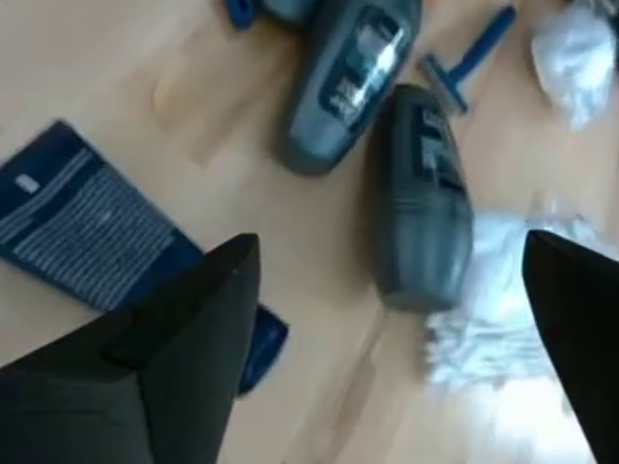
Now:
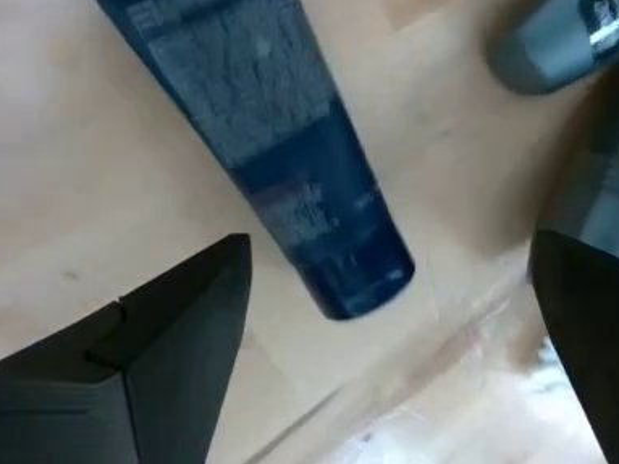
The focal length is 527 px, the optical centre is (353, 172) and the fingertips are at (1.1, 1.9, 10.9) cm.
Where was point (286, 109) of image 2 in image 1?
[139, 253]
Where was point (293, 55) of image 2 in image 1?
[131, 213]
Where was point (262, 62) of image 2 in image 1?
[108, 227]
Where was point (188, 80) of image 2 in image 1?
[53, 261]
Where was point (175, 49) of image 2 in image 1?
[36, 244]
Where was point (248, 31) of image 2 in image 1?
[90, 210]
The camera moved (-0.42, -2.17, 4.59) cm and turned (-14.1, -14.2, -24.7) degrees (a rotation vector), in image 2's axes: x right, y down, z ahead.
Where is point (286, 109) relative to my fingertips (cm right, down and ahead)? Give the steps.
Match in image 1: (139, 253)
Lens distortion: small
Corrected for the turn = (139, 253) rotated by (14.1, 14.2, 24.7) degrees = (289, 60)
Shift in y = 60 - 109 = -49 px
Pixels from centre = 60 - 172 = -112 px
Depth = (focal length × move down - pixels from centre × move ahead) / shift = (527 × (-2.17) - (-112) × 4.59) / (-49) = (-1143.59 - (-514.08)) / (-49) = -629.51 / (-49) = 12.8 cm
Right of the camera = (x - centre x) × depth / focal length = (286 - 353) × 12.8 / 527 = -1.6 cm
Down from the camera = (y - centre y) × depth / focal length = (109 - 172) × 12.8 / 527 = -1.5 cm
Offset = (right, down, depth) - fingertips = (-1.6, -1.5, 12.8) - (1.1, 1.9, 10.9) = (-2.7, -3.4, 1.9) cm
Would the fingertips close on that exact spot? no
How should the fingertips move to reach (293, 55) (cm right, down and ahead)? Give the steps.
Match in image 1: (131, 213)
Lens distortion: small
Corrected for the turn = (131, 213) rotated by (14.1, 14.2, 24.7) degrees = (296, 21)
Shift in y = 21 - 55 = -34 px
Pixels from centre = 21 - 172 = -151 px
Depth = (focal length × move down - pixels from centre × move ahead) / shift = (527 × (-2.17) - (-151) × 4.59) / (-34) = (-1143.59 - (-693.09)) / (-34) = -450.5 / (-34) = 13.2 cm
Right of the camera = (x - centre x) × depth / focal length = (293 - 353) × 13.2 / 527 = -1.5 cm
Down from the camera = (y - centre y) × depth / focal length = (55 - 172) × 13.2 / 527 = -2.9 cm
Offset = (right, down, depth) - fingertips = (-1.5, -2.9, 13.2) - (1.1, 1.9, 10.9) = (-2.6, -4.8, 2.3) cm
Would the fingertips close on that exact spot? no
